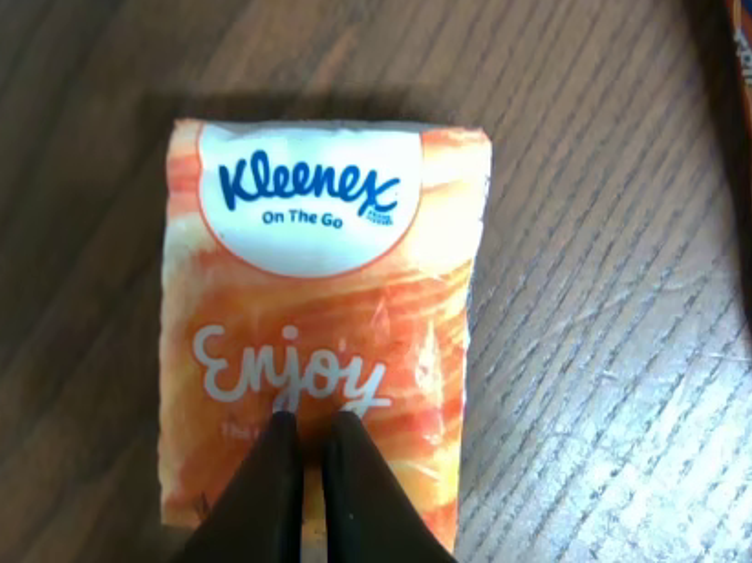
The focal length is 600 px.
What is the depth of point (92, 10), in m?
0.131
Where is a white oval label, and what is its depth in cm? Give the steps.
Location: (308, 189)
Endpoints: (200, 199), (417, 206)
Size in the image = √((417 - 200)² + (206 - 199)²) = 217 px
True size ≈ 3.4 cm
Depth = focal length × true size / size in the image = 600 × 3.4 / 217 = 9.4 cm
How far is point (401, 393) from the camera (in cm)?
9.1
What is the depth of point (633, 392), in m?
0.113
